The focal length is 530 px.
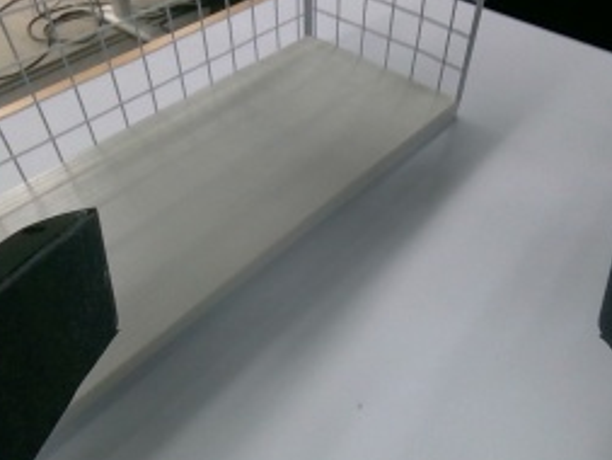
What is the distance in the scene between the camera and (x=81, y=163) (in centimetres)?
34.4

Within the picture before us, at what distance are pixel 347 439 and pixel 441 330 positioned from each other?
78 millimetres

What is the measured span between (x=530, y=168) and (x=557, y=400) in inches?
6.96

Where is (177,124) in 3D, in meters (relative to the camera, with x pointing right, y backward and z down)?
(-0.090, -0.374, -0.074)

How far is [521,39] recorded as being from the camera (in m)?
0.492

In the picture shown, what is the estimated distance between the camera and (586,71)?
45.4 cm

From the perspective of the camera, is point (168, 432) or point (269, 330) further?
point (269, 330)

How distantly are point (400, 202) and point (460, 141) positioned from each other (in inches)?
3.29

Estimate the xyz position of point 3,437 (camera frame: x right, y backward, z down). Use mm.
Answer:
(-37, -65, 26)

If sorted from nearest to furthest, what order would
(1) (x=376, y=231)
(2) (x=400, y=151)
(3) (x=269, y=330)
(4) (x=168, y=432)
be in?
(4) (x=168, y=432), (3) (x=269, y=330), (1) (x=376, y=231), (2) (x=400, y=151)

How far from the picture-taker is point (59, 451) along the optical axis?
0.231 metres

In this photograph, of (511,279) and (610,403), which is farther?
(511,279)

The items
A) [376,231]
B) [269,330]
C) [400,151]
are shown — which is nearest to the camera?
[269,330]

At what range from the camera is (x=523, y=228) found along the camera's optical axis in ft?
1.064

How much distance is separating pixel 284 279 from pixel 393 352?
0.074 metres

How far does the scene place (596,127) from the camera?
1.306ft

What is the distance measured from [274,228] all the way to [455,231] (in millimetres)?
113

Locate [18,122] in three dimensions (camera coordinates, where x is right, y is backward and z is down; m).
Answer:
(-0.215, -0.401, -0.080)

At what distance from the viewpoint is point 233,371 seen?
0.846ft

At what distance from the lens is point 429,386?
251 millimetres

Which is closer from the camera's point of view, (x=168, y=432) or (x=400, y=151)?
(x=168, y=432)

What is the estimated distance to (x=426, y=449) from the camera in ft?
0.753

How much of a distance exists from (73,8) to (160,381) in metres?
1.982
